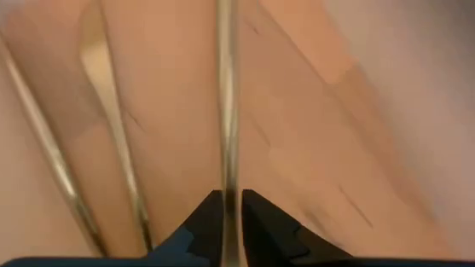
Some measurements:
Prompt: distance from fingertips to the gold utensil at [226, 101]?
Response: 5.6 cm

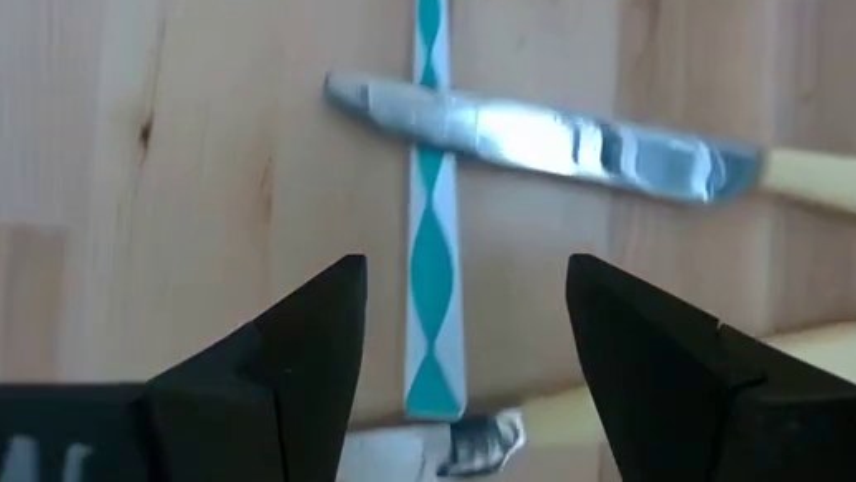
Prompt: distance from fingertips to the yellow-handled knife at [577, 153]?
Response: 4.7 cm

